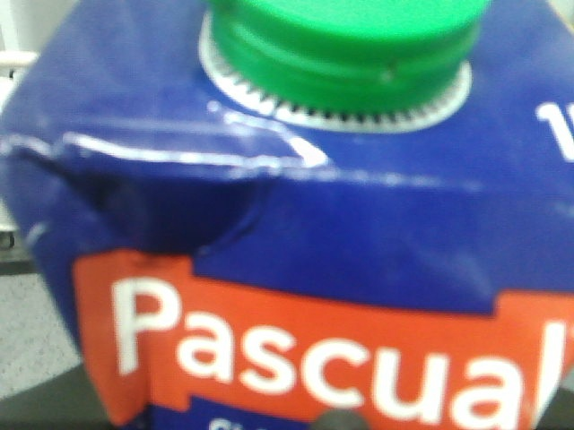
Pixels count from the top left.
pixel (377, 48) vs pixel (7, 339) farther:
pixel (7, 339)
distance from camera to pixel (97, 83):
5 cm
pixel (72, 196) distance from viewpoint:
5 cm
